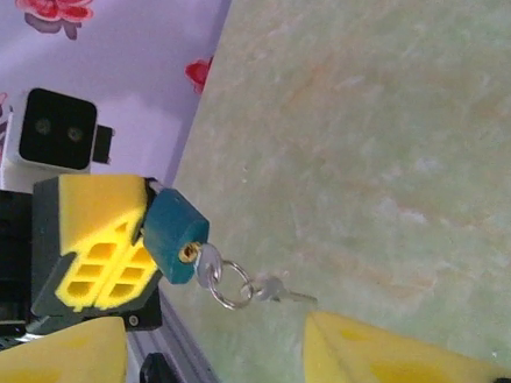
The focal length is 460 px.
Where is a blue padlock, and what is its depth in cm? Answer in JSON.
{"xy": [175, 225], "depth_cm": 14.9}
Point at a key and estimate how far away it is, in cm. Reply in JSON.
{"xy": [278, 289], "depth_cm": 33.6}
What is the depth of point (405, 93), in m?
0.288
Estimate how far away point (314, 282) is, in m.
0.318
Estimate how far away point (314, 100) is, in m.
0.377
